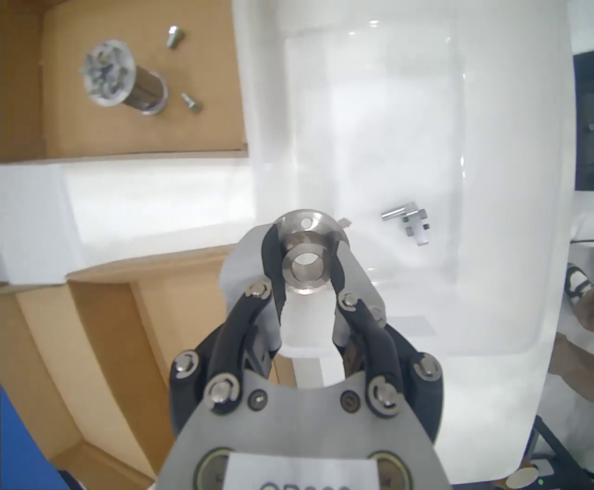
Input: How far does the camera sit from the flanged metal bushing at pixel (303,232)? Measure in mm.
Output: I'd estimate 134 millimeters.
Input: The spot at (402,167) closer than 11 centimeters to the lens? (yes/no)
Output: no
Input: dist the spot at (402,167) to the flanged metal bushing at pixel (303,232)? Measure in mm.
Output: Roughly 153 millimeters.
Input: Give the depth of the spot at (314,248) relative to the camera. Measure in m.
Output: It's 0.129 meters away.
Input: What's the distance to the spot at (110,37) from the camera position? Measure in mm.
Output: That's 221 millimeters.
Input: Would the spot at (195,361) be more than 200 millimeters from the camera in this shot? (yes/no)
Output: no
